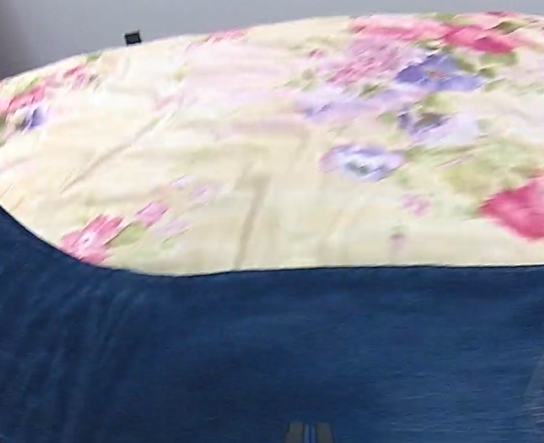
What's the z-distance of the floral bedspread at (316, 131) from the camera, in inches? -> 21.5 inches.
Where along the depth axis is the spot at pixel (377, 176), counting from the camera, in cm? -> 46.0 centimetres, roughly.
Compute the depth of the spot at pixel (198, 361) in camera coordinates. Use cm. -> Looks like 32.5 centimetres.
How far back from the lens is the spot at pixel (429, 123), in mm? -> The spot at pixel (429, 123) sits about 509 millimetres away.
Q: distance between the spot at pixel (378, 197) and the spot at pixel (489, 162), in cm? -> About 11.4 centimetres.
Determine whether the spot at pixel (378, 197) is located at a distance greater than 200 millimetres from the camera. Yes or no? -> yes
